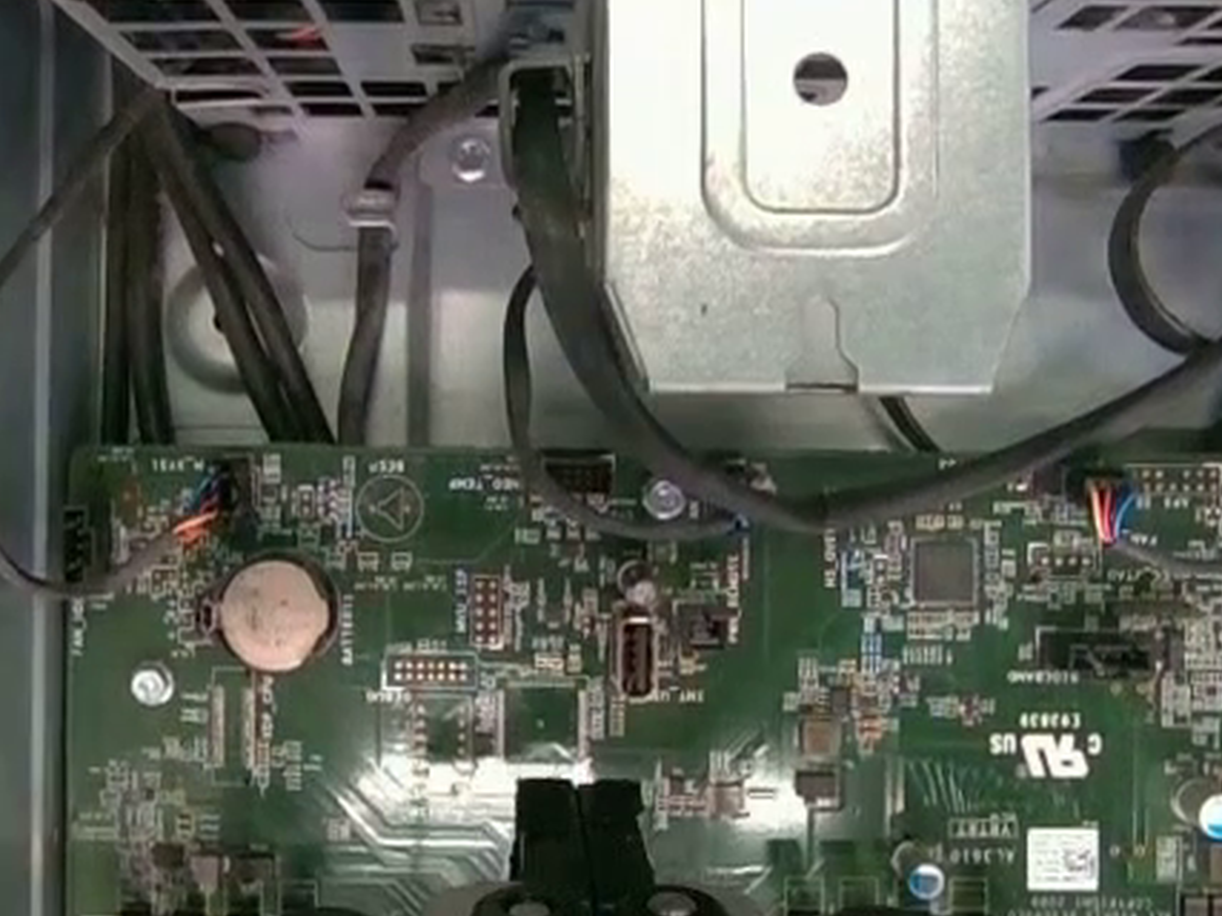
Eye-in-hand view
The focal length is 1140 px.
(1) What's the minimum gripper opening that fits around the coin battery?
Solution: Looks like 22 millimeters.
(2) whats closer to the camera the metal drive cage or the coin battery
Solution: That's the metal drive cage.
